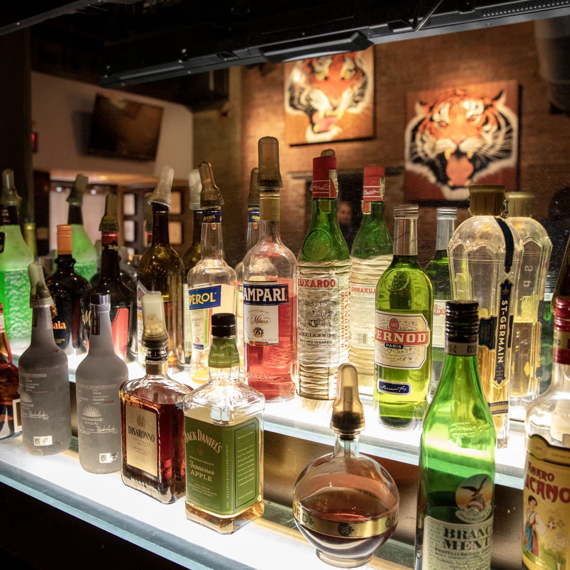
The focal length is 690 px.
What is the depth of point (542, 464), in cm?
68.7
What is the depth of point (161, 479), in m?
0.922
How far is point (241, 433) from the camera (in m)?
0.848
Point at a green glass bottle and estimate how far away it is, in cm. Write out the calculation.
Pixel: (404, 329)
Edge pixels: (400, 428), (407, 204)
Apparent size = √((407 − 400)² + (428 − 204)²) = 224 px
Physical size ≈ 27.7 cm
Depth = focal length × physical size ÷ apparent size = 690 × 27.7 ÷ 224 = 85.3 cm
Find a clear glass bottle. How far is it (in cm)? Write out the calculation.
Pixel: (270, 291)
Edge pixels: (267, 137), (270, 401)
Apparent size = √((270 − 267)² + (401 − 137)²) = 264 px
Physical size ≈ 36.8 cm
Depth = focal length × physical size ÷ apparent size = 690 × 36.8 ÷ 264 = 96.2 cm
